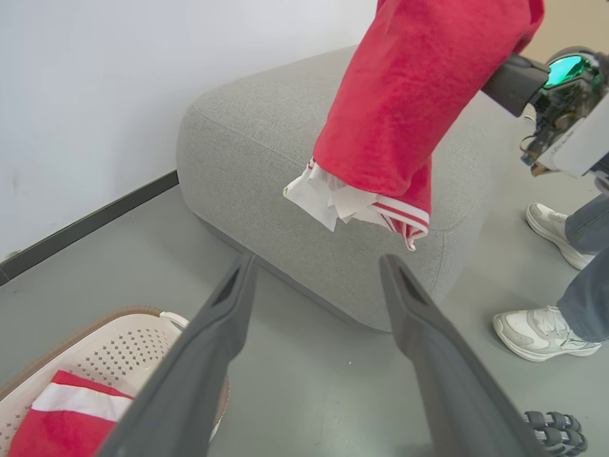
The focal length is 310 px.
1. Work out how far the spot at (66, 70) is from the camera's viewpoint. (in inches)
21.8 in
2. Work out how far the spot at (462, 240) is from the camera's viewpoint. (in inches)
17.6 in
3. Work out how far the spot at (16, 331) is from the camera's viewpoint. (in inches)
23.3 in
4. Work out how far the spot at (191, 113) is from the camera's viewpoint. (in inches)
22.3 in
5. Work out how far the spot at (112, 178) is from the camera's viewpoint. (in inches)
29.4 in
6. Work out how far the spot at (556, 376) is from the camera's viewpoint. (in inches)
25.5 in
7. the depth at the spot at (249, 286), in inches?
3.8 in
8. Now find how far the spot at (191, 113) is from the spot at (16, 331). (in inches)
20.3 in
